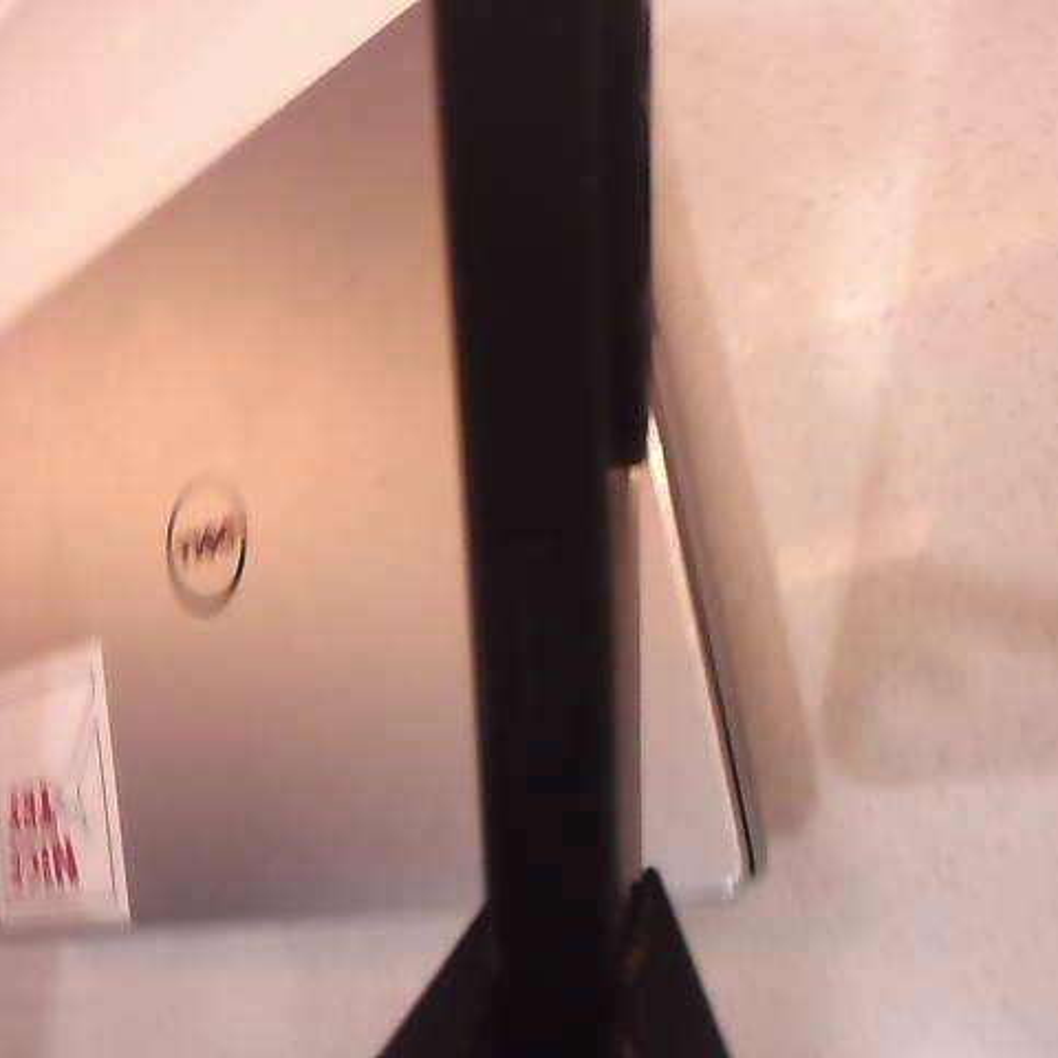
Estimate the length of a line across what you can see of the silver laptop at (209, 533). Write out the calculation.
Physical size ~ 21.6 cm
Opposite edges: (191, 187), (230, 915)
Size in pixels = sqrt((230 - 191)**2 + (915 - 187)**2) = 729 px
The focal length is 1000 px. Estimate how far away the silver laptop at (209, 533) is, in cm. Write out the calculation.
Distance from the camera = focal length * physical size / size in pixels = 1000 * 21.6 / 729 = 29.6 cm
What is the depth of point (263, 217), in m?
0.286
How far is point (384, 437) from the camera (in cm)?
25.7
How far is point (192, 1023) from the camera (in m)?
0.333
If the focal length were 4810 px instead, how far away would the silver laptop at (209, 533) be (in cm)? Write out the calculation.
Distance from the camera = focal length * physical size / size in pixels = 4810 * 21.6 / 729 = 142.5 cm
